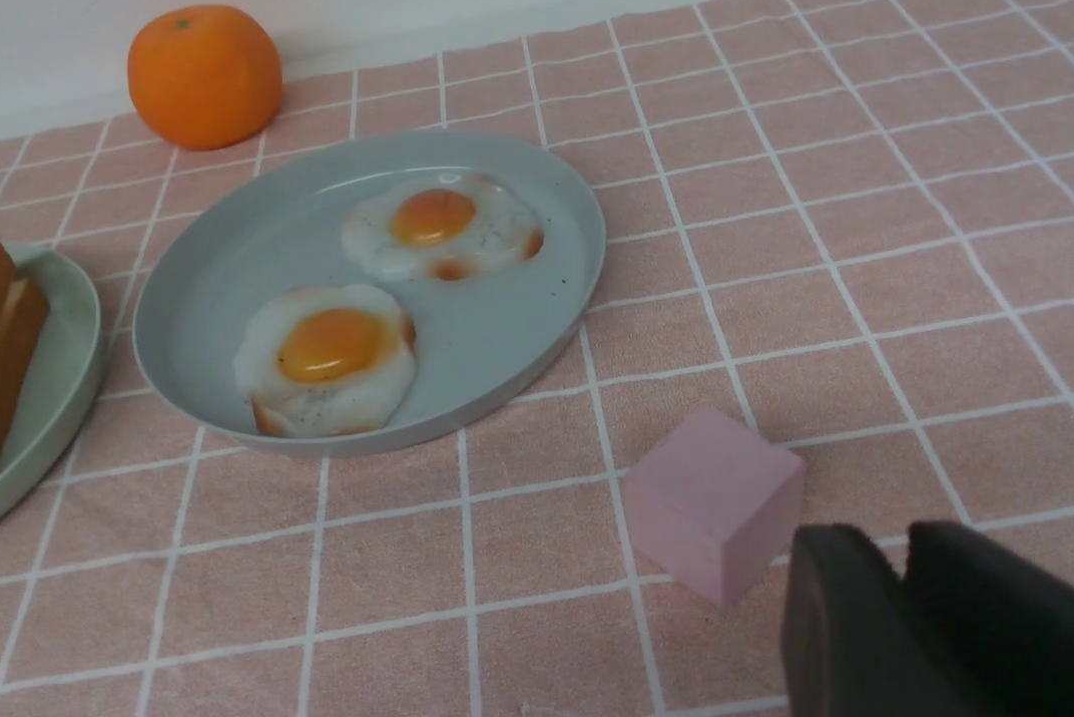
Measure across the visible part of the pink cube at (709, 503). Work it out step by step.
Physical span ≈ 4.6 cm
Edge pixels: (668, 573), (753, 432)
Span in the image = √((753 - 668)² + (573 - 432)²) = 165 px
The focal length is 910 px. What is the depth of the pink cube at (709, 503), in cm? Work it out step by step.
Depth = focal length · physical span / span in the image = 910 · 4.6 / 165 = 25.4 cm
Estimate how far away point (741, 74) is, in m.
0.445
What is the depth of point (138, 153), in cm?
49.2
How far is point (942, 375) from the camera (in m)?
0.293
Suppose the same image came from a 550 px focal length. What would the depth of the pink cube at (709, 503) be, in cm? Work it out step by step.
Depth = focal length · physical span / span in the image = 550 · 4.6 / 165 = 15.3 cm
